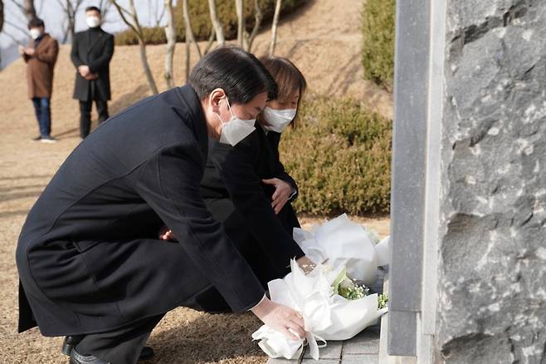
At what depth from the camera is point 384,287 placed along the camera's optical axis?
3.27 metres

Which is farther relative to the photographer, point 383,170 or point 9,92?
point 9,92

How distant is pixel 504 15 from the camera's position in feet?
5.31

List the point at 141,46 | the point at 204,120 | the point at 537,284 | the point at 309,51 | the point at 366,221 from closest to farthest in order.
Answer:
1. the point at 537,284
2. the point at 204,120
3. the point at 366,221
4. the point at 141,46
5. the point at 309,51

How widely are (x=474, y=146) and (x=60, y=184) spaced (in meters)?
1.59

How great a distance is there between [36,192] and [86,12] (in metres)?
3.92

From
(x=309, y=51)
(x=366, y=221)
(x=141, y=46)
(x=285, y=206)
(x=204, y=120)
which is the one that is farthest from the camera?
(x=309, y=51)

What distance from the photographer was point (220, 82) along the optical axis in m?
2.55

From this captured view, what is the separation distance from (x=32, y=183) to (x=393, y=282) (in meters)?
6.43

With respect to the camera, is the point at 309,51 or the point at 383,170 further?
the point at 309,51

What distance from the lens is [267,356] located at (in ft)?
9.46

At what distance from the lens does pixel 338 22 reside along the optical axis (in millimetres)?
17016

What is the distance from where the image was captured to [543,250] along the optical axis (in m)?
1.68

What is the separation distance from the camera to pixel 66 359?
304cm

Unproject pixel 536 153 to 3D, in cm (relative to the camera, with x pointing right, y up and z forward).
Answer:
(60, 7, 164)

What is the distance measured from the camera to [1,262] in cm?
466

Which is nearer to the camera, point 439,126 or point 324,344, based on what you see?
point 439,126

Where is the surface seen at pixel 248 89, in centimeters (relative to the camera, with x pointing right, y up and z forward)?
(-9, 33, 255)

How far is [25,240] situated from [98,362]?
1.75 ft

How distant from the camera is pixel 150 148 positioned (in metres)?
2.41

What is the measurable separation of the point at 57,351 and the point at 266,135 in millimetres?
1382

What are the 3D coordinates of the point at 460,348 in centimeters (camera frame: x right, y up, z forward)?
(46, -40, 175)

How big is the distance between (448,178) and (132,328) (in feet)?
4.81
